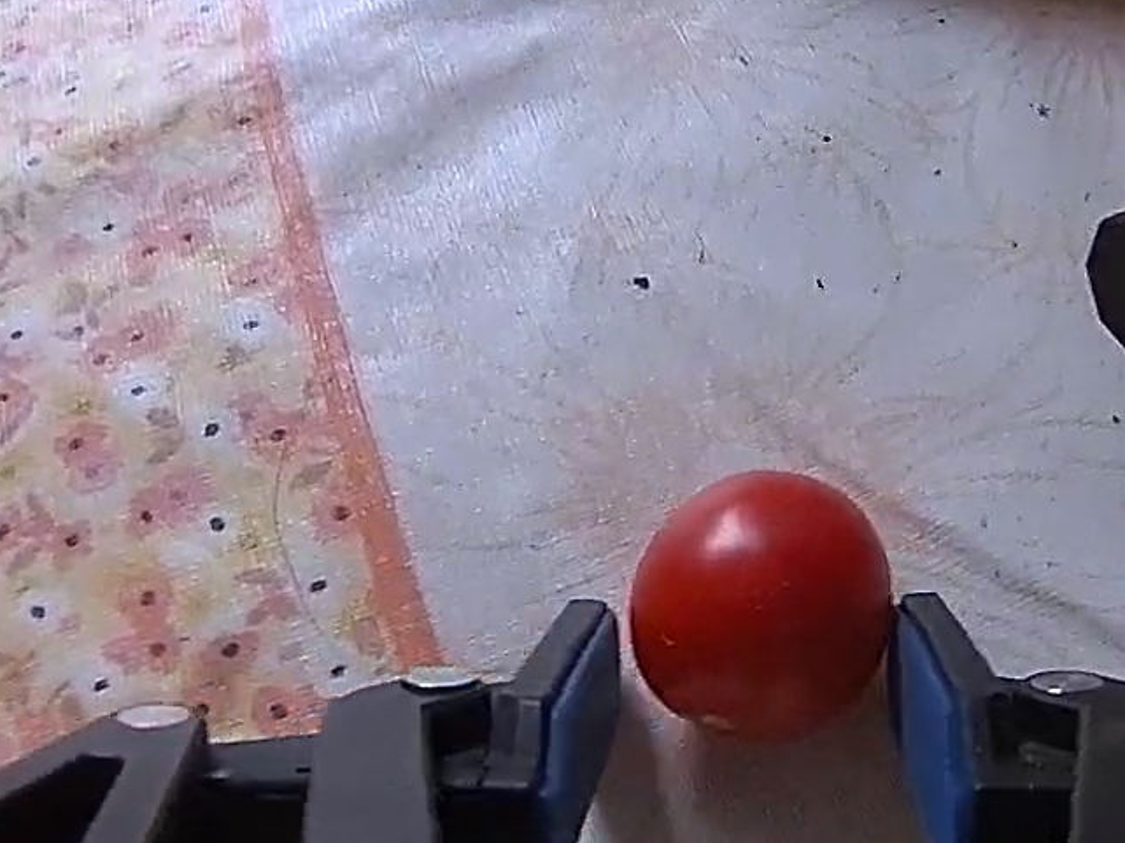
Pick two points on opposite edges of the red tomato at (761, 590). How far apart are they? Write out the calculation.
True size ~ 3.1 cm
Opposite edges: (739, 738), (779, 471)
Size in the image = sqrt((779 - 739)**2 + (738 - 471)**2) = 270 px
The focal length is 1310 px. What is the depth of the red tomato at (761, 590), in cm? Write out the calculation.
Distance from the camera = focal length * true size / size in the image = 1310 * 3.1 / 270 = 15.0 cm
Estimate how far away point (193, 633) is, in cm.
16.9
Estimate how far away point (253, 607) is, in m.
0.172
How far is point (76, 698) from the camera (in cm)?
16.3
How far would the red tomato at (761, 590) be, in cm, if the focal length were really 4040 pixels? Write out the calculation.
Distance from the camera = focal length * true size / size in the image = 4040 * 3.1 / 270 = 46.4 cm
